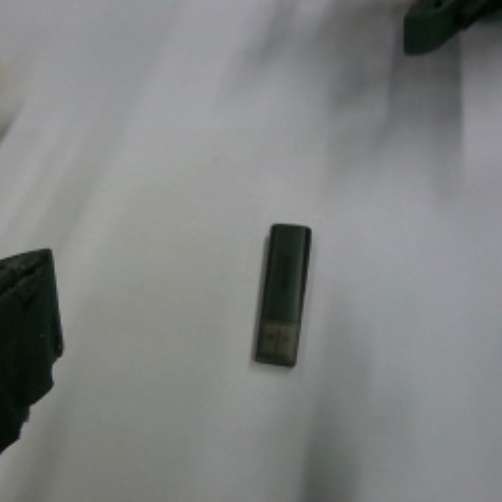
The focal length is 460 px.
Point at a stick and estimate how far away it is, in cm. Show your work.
Location: (283, 293)
Edge pixels: (259, 292), (301, 297)
Span in the image = √((301 - 259)² + (297 - 292)²) = 42 px
Physical span ≈ 1.7 cm
Depth = focal length · physical span / span in the image = 460 · 1.7 / 42 = 18.6 cm
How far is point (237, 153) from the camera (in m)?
0.235
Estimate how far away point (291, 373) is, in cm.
17.6
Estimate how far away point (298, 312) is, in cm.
18.2
